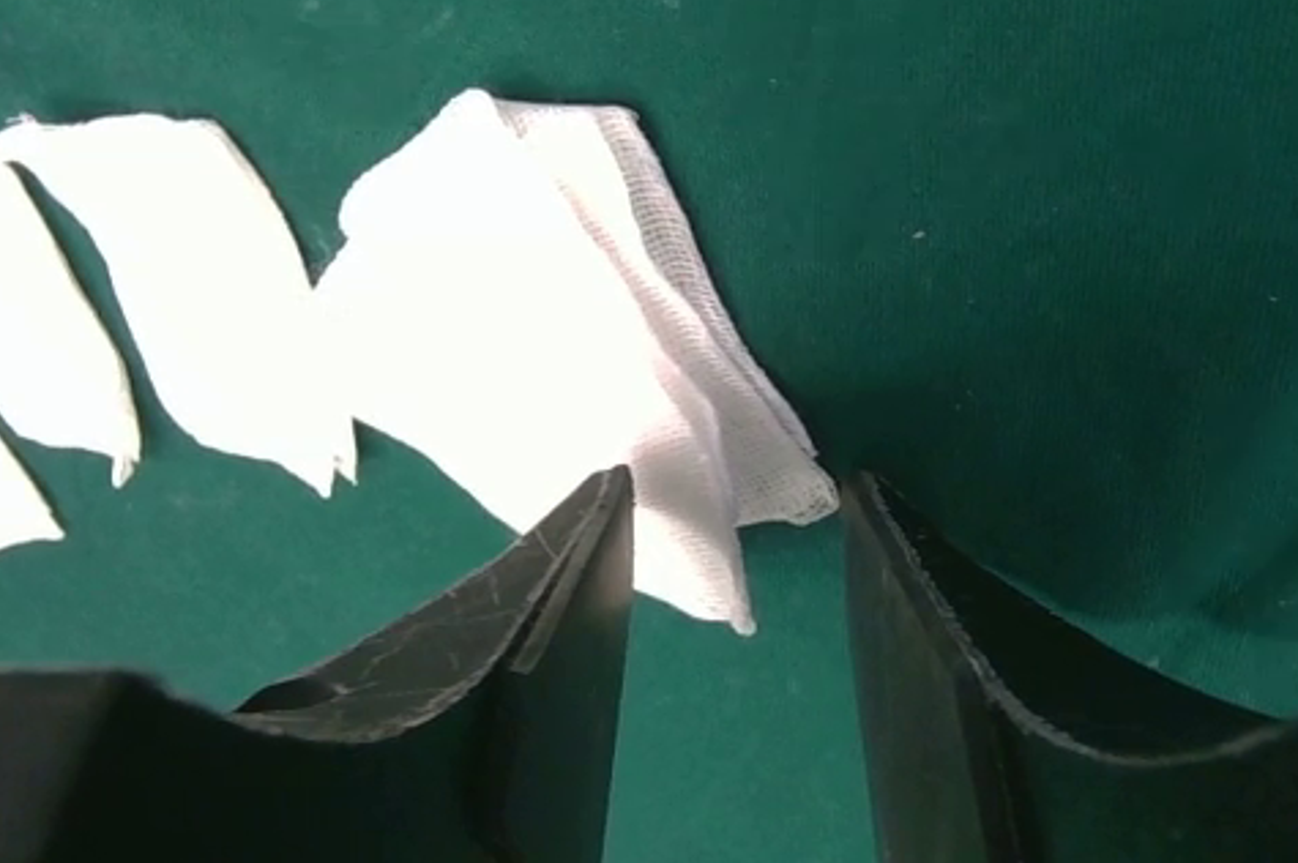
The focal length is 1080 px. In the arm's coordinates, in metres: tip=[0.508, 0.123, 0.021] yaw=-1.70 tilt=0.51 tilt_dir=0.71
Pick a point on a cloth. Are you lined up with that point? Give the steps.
Cloth: pixel (4, 301)
Going straight down, the gripper lands at: (737, 492)
Offset right in the picture ≈ -0.158 m
Offset up in the picture ≈ -0.004 m
Picture right, in the arm's axes = (cos(yaw), sin(yaw)) = (cos(-1.70), sin(-1.70)) = (-0.129, -0.992)
Picture up, in the arm's axes = (-sin(yaw), cos(yaw)) = (0.992, -0.129)
Move = offset right * picture right + offset up * picture up = -0.158 * (-0.129, -0.992) + (-0.004) * (0.992, -0.129) = (0.016, 0.157) m
Target = tip + move = (0.508, 0.123) + (0.016, 0.157) = (0.524, 0.280) m
Length of the move = sqrt(0.016^2 + 0.157^2) = 0.158 m
Lined up (within 0.02 m)? 0.158 >= 0.02, so no
